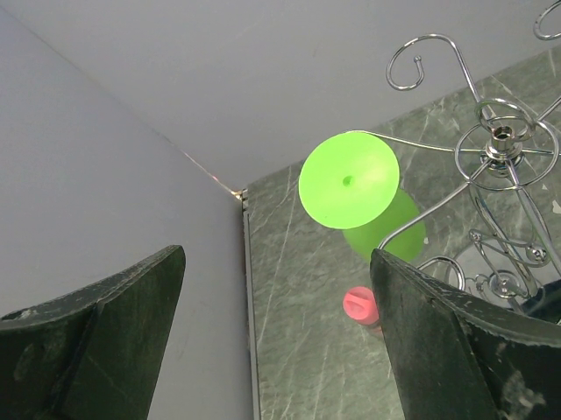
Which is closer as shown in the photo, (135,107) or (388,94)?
(135,107)

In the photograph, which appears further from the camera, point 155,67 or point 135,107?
point 135,107

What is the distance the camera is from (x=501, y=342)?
2.38 inches

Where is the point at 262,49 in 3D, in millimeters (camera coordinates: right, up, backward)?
(-27, 258, -539)

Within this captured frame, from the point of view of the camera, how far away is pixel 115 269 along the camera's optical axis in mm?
448

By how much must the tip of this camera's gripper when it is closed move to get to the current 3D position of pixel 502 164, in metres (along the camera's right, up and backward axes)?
(0.142, 0.050, -0.068)

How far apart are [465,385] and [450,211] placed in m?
0.523

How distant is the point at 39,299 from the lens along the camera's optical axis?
35.2 centimetres

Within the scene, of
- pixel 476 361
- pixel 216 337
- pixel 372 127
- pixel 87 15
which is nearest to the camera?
pixel 476 361

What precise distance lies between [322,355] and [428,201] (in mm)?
304

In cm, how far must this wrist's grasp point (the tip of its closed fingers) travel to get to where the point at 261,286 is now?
52.0

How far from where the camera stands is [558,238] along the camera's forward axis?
1.484 ft

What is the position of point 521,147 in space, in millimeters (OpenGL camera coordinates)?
(149, 40, -209)

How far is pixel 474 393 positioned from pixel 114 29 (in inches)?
22.79

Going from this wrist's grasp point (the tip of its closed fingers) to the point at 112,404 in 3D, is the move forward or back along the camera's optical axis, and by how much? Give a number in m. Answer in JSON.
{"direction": "back", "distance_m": 0.061}

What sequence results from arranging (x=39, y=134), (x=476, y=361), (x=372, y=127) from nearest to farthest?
(x=476, y=361) → (x=39, y=134) → (x=372, y=127)

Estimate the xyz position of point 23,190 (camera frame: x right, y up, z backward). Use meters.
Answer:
(-0.285, 0.025, -0.377)

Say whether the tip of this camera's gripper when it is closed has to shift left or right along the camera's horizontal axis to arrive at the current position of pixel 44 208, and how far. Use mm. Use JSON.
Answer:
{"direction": "left", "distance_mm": 272}

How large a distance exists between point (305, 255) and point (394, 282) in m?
0.522

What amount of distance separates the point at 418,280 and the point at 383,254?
1.20 inches

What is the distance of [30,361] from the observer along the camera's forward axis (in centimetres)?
6.0

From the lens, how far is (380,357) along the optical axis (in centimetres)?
49.3

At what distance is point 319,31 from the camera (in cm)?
52.6

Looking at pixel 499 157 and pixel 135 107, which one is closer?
pixel 499 157

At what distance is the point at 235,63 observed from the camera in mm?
552

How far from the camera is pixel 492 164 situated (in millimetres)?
220

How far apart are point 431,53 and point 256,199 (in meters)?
0.437
